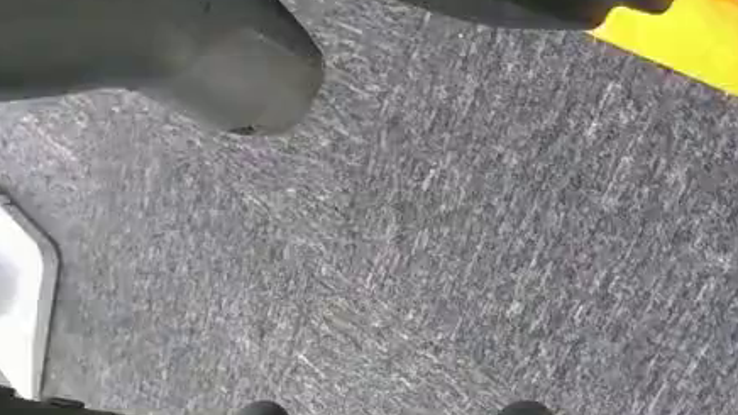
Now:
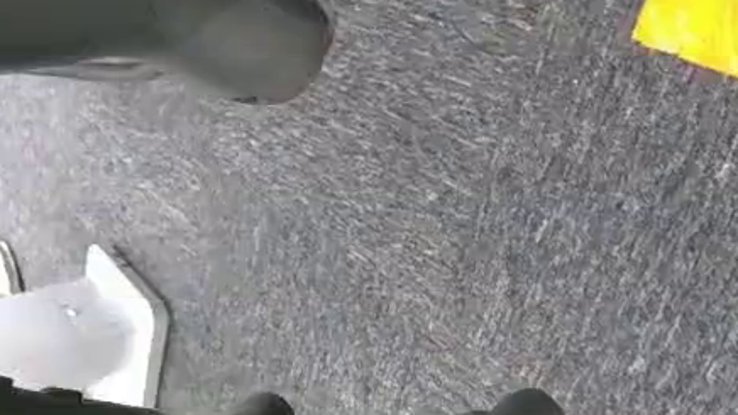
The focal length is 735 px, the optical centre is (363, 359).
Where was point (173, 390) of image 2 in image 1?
[65, 334]
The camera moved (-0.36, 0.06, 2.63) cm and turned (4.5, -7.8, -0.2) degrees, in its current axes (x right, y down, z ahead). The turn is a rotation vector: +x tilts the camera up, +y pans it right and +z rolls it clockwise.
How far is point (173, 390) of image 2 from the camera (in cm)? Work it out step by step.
Match in image 1: (65, 334)
Lens distortion: small
Without the rotation = (65, 334) rotated by (-4.5, 7.8, 0.2) degrees = (176, 391)
Parallax in x = 176 - 173 = 3 px, too small to triangulate
Depth by eye ≈ 110.6 cm
